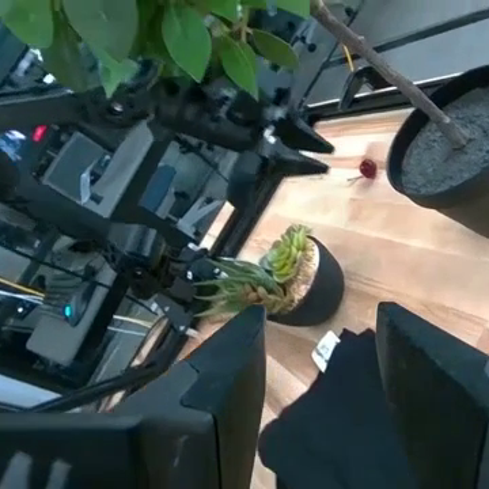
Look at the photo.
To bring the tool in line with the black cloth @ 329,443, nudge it right.
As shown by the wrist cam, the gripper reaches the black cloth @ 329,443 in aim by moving down.
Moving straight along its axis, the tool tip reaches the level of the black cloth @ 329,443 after 19 cm.
